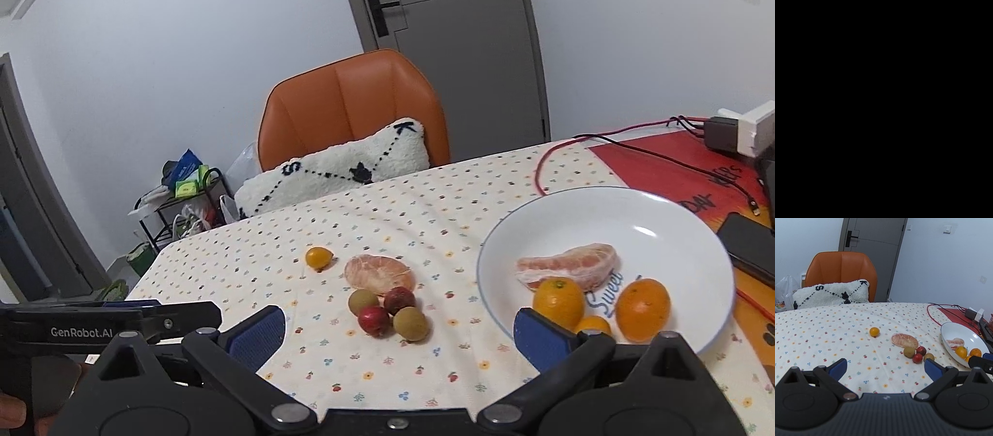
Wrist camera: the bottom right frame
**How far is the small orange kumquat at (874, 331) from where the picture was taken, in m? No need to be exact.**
From the viewpoint of this photo, the small orange kumquat at (874, 331) is 0.32m away.

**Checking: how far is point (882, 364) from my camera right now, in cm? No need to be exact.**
Point (882, 364) sits 26cm from the camera.

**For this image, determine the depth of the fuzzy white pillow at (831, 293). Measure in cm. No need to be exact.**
The fuzzy white pillow at (831, 293) is at a depth of 64cm.

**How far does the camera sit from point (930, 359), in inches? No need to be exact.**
Point (930, 359) appears at a camera distance of 5in.

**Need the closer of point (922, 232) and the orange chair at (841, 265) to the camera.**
Between point (922, 232) and the orange chair at (841, 265), the lens is nearest to the orange chair at (841, 265).

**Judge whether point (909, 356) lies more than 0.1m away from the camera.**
Yes.

